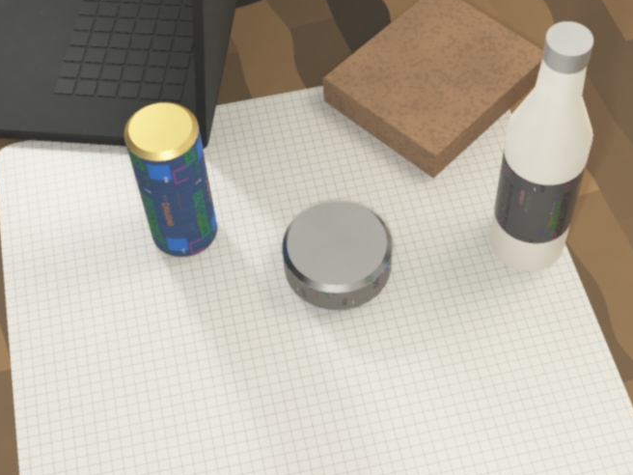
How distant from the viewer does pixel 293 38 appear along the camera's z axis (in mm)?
1040

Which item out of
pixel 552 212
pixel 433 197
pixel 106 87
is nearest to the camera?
pixel 552 212

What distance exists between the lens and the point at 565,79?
2.382 ft

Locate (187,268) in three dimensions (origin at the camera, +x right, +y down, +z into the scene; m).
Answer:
(-0.102, 0.025, 0.904)

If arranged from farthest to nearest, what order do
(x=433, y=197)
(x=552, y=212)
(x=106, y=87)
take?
(x=106, y=87)
(x=433, y=197)
(x=552, y=212)

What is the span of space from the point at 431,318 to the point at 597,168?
8.05 inches

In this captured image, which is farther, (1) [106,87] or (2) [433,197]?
(1) [106,87]

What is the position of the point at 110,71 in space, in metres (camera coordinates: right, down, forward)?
(-0.182, -0.146, 1.006)

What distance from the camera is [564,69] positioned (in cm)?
71.7

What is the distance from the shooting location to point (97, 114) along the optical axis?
3.217ft

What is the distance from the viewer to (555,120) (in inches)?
29.72

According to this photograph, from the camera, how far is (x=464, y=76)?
96.4 cm

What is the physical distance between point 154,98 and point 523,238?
1.138 feet

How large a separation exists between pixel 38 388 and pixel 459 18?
18.84 inches

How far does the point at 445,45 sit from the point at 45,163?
358 millimetres

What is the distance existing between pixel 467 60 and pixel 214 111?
0.734 ft

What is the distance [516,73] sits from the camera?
37.97 inches

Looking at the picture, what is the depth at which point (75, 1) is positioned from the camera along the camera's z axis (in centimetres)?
105.8

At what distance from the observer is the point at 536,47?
98.0 cm

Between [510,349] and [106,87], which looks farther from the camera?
[106,87]

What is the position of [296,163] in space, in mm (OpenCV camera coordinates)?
(-17, -62, 958)

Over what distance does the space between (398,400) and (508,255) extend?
0.485 ft

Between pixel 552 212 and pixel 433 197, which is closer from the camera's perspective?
pixel 552 212
